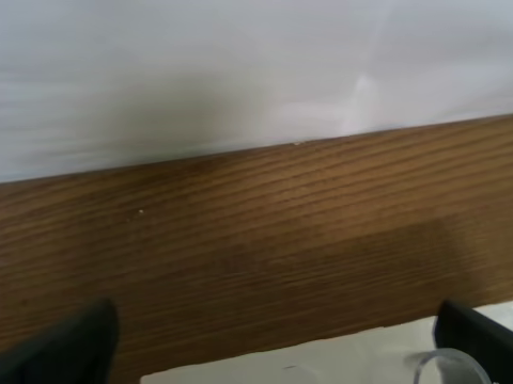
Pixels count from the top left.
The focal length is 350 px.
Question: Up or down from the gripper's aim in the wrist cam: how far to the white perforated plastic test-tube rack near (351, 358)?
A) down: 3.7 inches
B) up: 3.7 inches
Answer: A)

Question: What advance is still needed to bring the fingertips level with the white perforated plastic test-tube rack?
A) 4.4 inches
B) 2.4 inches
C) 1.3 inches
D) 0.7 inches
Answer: B)

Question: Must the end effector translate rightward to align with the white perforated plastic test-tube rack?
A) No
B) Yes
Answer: B)

